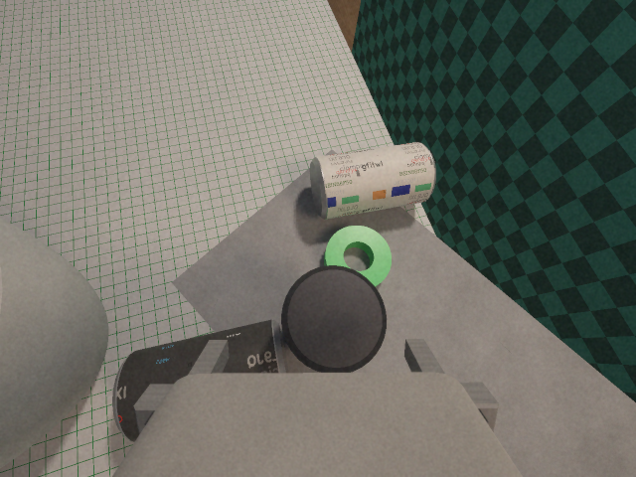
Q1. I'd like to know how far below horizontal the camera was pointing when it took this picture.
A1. Roughly 69 deg.

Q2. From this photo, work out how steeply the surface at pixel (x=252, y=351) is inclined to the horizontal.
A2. Roughly 18 deg.

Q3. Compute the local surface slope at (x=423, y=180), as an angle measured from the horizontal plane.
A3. Roughly 44 deg.

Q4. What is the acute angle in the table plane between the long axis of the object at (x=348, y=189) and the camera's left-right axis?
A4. Roughly 13 deg.

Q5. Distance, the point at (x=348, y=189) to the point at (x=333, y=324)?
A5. Roughly 0.15 meters.

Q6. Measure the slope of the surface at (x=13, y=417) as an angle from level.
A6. Roughly 87 deg.

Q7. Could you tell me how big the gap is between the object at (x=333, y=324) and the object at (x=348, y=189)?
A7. Roughly 0.08 meters.

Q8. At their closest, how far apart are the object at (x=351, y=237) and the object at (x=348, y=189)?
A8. Roughly 0.01 meters.

